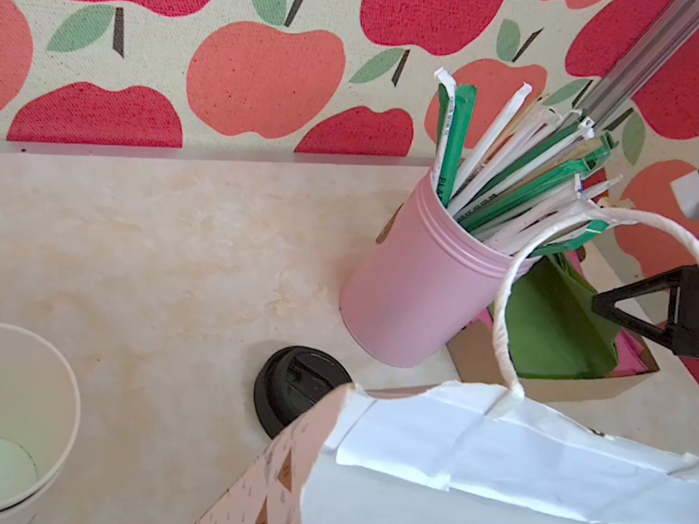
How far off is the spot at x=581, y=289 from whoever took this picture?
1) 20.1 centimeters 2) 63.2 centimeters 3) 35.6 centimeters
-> 2
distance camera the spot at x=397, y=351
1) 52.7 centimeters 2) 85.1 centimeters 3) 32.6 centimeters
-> 1
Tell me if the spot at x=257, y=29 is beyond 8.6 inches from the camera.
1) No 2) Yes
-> 2
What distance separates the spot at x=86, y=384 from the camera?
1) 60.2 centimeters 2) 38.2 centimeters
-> 2
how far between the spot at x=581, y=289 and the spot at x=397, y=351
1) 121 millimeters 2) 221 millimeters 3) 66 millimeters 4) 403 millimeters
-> 2
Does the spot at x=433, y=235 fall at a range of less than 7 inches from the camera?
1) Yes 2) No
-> 2
